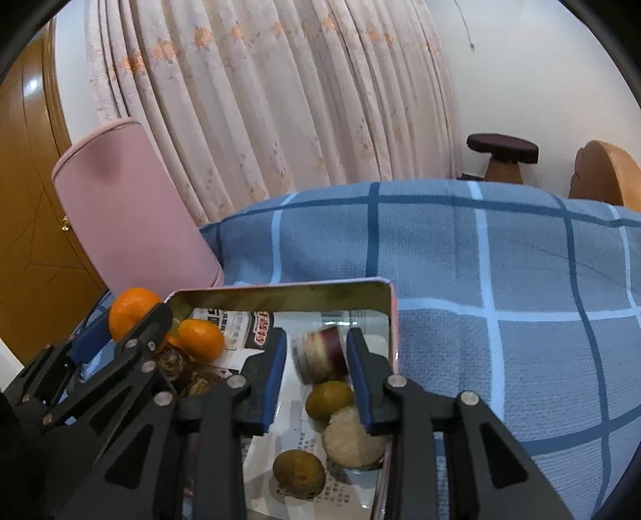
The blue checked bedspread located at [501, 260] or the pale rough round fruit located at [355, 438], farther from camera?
The blue checked bedspread lies farther out.

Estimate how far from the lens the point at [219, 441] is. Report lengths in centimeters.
It's about 4.9 cm away.

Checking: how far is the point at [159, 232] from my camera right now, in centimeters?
20.5 cm, roughly.

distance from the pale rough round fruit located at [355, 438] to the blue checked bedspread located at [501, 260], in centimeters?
They're about 18.7 cm apart.

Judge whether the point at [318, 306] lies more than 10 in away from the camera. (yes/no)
No

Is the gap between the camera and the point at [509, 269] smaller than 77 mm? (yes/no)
No

